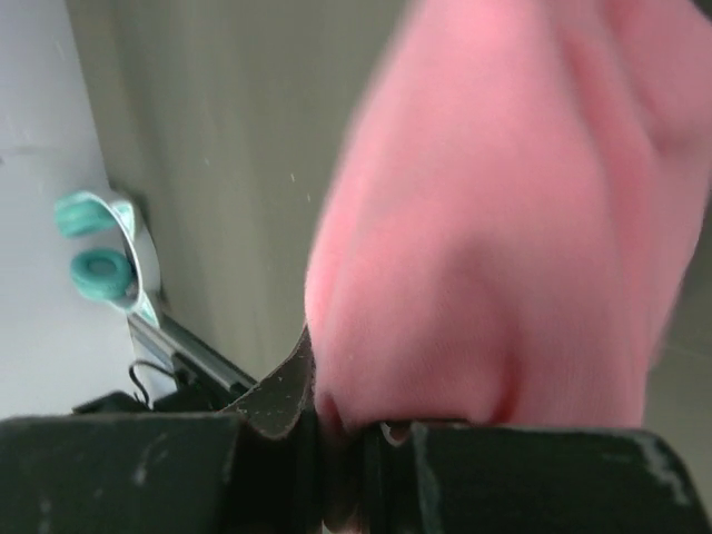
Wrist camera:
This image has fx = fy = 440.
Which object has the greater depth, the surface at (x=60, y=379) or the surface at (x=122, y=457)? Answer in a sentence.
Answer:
Out of the surface at (x=60, y=379) and the surface at (x=122, y=457), the one further from the camera is the surface at (x=60, y=379).
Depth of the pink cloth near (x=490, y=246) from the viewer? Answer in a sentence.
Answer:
In camera coordinates, the pink cloth near (x=490, y=246) has a depth of 8.7 centimetres.
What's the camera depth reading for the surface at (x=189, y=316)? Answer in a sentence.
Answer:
The range from the camera to the surface at (x=189, y=316) is 55.3 centimetres.
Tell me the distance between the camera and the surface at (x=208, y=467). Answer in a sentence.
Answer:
The scene depth at the surface at (x=208, y=467) is 3.1 centimetres.
